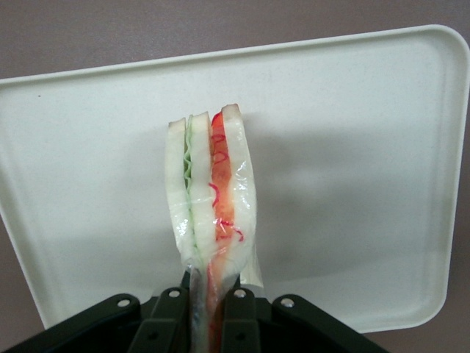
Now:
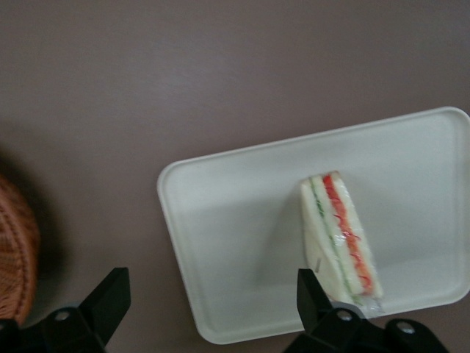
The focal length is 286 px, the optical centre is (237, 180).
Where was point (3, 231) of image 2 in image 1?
out of view
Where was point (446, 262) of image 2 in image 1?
[412, 270]
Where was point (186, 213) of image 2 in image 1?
[24, 168]
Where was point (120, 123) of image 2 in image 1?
out of view
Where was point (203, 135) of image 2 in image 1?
[42, 42]
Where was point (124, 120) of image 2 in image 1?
out of view
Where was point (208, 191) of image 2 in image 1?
[55, 136]
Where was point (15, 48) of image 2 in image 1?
out of view
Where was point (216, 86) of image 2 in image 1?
out of view
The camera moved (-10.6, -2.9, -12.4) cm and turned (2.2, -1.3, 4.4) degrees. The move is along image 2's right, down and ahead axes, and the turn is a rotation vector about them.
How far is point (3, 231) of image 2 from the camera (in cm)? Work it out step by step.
Match in image 1: out of view, so can't triangulate
Depth by eye ≈ 34.9 cm
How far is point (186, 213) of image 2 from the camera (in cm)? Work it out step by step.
Match in image 1: (24, 168)
Lens distortion: small
With the camera's turn undone = (24, 168) rotated by (-2.2, 1.3, -4.4) degrees = (34, 195)
Shift in x = 34 − 186 = -152 px
Pixels from centre = 34 − 237 = -203 px
Depth = (focal length × move right − pixels from centre × move ahead) ÷ shift = (286 × (-10.6) − (-203) × (-12.4)) ÷ (-152) = (-3031.6 − 2517.2) ÷ (-152) = -5548.8 ÷ (-152) = 36.5 cm
